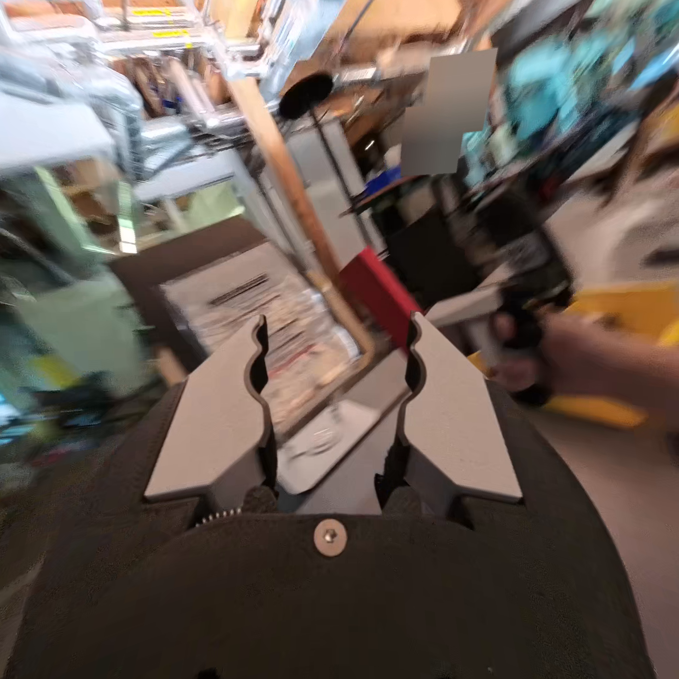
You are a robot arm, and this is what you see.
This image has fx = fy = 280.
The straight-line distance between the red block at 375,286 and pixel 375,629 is 0.181 metres.
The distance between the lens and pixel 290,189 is 2.972 metres.
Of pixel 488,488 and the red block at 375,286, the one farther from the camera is the red block at 375,286.
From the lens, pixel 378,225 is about 2.688 metres away.
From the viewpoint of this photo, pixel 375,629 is 0.041 metres away.
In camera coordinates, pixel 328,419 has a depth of 0.675 metres.
